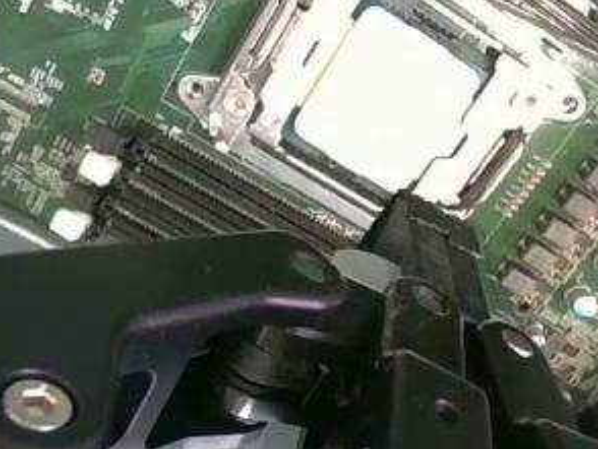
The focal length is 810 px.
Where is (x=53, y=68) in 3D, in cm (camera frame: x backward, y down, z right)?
(-24.3, -4.5, -7.0)

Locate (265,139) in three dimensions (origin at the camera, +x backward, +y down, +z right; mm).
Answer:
(-241, -25, -9)

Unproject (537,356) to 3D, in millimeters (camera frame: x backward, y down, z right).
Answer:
(-125, 21, 38)

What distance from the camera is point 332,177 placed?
24.8 cm

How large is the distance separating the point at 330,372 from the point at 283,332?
11mm

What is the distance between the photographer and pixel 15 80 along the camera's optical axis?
0.804 ft

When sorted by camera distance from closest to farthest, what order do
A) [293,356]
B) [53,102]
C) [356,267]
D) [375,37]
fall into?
[293,356] → [356,267] → [375,37] → [53,102]

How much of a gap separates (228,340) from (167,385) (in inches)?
0.47

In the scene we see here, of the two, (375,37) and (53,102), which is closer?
(375,37)

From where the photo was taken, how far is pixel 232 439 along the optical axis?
0.112 metres

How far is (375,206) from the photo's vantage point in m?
0.251

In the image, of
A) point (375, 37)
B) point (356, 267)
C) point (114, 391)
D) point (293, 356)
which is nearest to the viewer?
point (114, 391)

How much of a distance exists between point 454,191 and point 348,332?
0.451ft

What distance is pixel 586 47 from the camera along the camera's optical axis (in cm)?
23.0

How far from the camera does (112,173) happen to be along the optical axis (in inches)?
9.40

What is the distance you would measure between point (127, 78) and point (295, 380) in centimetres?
15.3

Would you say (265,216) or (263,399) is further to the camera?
(265,216)

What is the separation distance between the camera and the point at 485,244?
0.850 feet

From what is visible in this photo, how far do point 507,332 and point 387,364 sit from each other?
3.7 cm

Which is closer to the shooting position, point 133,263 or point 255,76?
point 133,263

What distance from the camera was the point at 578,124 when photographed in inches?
9.46

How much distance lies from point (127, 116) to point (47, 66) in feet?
0.085

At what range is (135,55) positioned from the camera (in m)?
0.240
